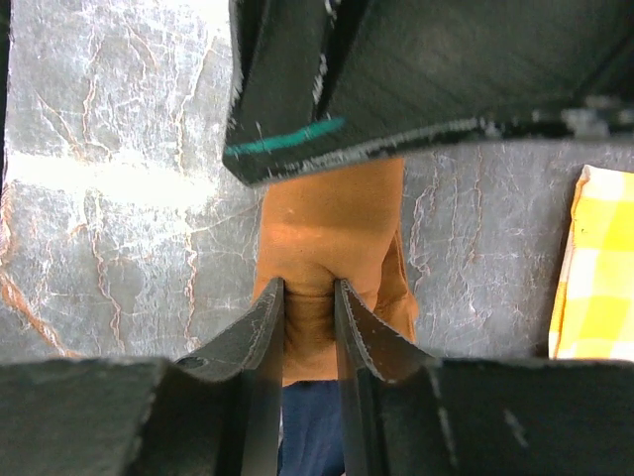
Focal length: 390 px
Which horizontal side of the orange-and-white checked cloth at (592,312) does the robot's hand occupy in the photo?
left
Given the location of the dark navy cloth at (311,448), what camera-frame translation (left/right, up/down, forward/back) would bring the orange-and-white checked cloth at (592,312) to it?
14.7 cm left, 5.1 cm down, 3.7 cm back
